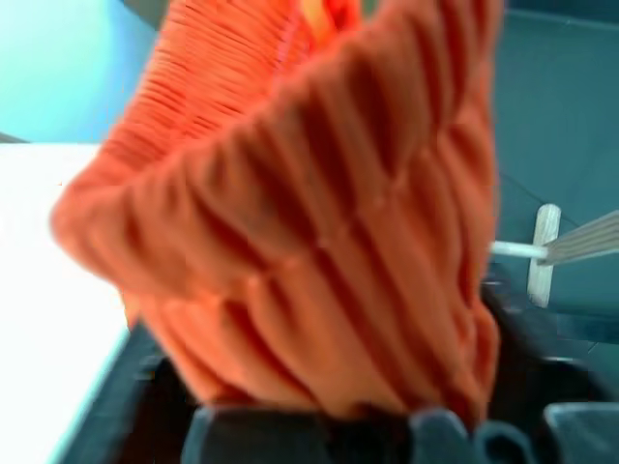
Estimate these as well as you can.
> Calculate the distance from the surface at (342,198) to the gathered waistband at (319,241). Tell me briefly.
The distance is about 0.8cm.
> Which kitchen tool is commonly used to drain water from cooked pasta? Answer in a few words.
A colander
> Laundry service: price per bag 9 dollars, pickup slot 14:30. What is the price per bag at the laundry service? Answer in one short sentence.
The price per bag is 9 dollars.
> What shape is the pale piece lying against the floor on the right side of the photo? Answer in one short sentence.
It is a long, narrow bar with rounded ends.
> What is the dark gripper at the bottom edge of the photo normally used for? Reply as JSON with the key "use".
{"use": "gripping and holding objects"}
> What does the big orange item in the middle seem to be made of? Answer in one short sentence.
It seems to be made of stretchy, ribbed fabric.
